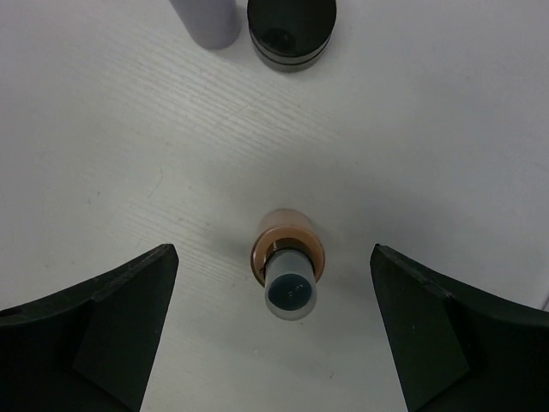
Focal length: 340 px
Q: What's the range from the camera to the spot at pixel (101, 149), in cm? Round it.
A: 21 cm.
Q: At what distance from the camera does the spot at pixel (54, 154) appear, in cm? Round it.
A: 21 cm.
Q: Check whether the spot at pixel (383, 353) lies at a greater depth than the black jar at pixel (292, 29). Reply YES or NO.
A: YES.
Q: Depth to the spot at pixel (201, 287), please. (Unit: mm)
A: 217 mm.
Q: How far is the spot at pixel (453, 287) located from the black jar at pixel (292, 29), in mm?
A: 139 mm.
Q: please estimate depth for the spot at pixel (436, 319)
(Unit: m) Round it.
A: 0.09 m.
